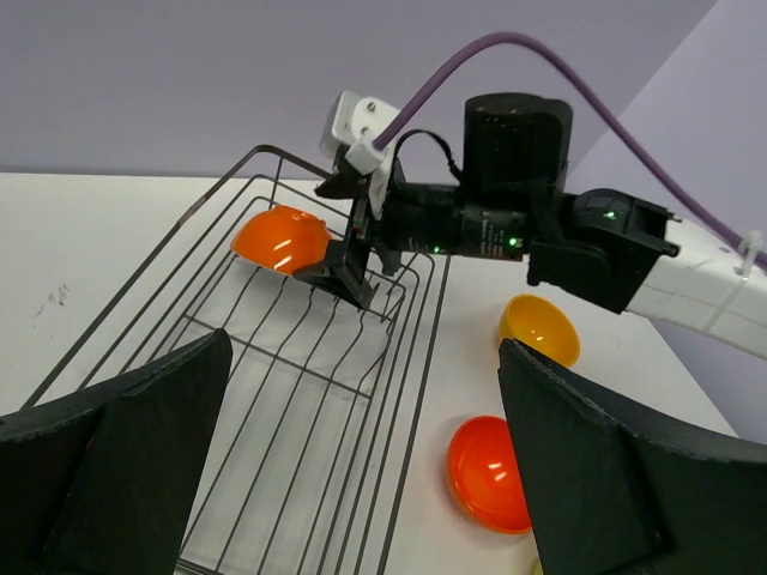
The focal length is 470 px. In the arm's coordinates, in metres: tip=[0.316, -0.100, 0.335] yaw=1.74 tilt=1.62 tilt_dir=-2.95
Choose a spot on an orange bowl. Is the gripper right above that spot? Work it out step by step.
Orange bowl: at (285, 238)
Spot straight below the gripper: (228, 564)
Offset right in the picture ≈ -0.019 m (measured in the arm's xy plane; from this camera angle, the point appears right of the landing spot)
Offset up in the picture ≈ 0.257 m
Picture right, in the arm's axes = (cos(yaw), sin(yaw)) = (cos(1.74), sin(1.74)) = (-0.168, 0.986)
Picture up, in the arm's axes = (-sin(yaw), cos(yaw)) = (-0.986, -0.168)
Move = offset right · picture right + offset up · picture up = -0.019 · (-0.168, 0.986) + 0.257 · (-0.986, -0.168) = (-0.250, -0.062) m
New position = tip + move = (0.316, -0.100) + (-0.250, -0.062) = (0.066, -0.162) m
Distance to move = √((-0.250)² + (-0.062)²) = 0.258 m
Lined up (within 0.02 m)? 0.258 ≥ 0.02, so no
